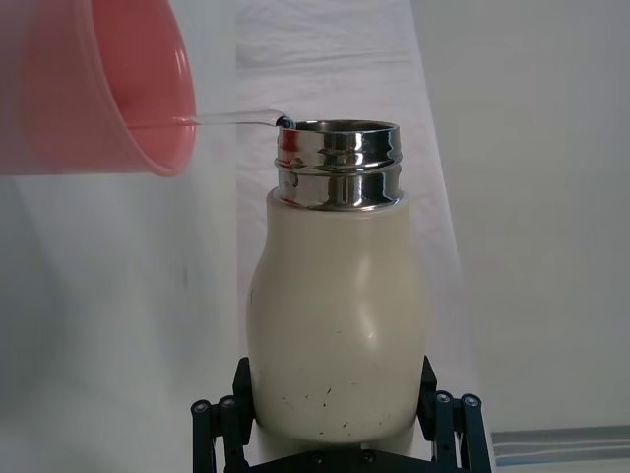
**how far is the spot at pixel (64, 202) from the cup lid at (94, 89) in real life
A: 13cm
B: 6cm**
A: 13cm

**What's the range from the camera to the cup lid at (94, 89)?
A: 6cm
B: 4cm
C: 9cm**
C: 9cm

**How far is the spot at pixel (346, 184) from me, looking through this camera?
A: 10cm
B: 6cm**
A: 10cm

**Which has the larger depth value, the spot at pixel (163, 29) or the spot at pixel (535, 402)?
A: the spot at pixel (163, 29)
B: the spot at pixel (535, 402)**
B: the spot at pixel (535, 402)

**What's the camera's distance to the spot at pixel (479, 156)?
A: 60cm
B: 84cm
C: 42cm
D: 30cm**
B: 84cm

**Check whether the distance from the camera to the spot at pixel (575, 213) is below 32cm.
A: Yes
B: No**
B: No

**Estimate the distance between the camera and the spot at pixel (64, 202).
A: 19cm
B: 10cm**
A: 19cm

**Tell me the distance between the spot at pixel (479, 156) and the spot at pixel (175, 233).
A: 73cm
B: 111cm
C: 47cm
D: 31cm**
A: 73cm

